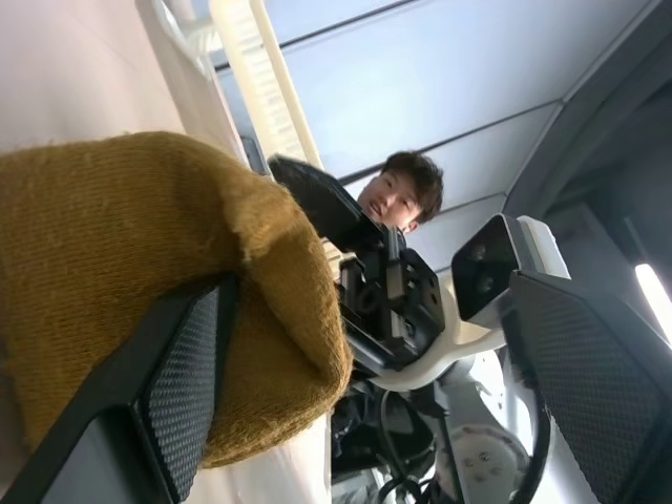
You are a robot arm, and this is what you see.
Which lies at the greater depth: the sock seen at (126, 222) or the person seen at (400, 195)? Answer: The person
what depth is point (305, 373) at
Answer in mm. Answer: 102mm
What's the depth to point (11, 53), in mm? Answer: 148mm
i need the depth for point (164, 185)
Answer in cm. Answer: 9.3cm
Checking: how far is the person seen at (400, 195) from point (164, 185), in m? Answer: 0.876m
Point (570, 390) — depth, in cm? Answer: 7.6cm
